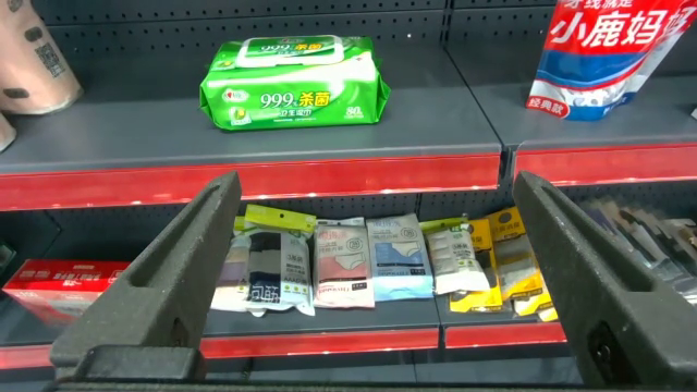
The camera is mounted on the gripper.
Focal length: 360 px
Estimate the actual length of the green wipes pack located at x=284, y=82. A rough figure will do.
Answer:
0.19 metres
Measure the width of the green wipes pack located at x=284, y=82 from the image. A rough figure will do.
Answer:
0.11 metres
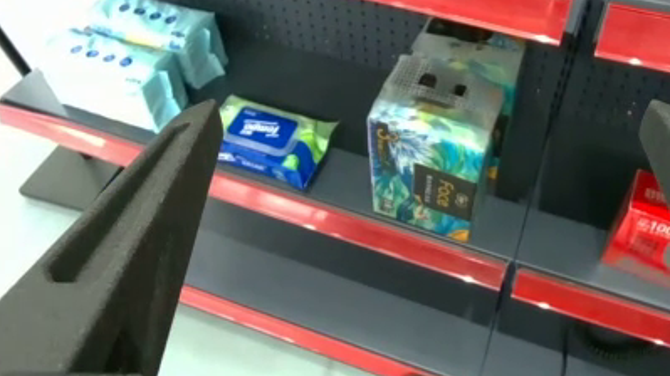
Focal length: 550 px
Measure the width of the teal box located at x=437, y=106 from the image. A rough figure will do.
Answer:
0.14 metres
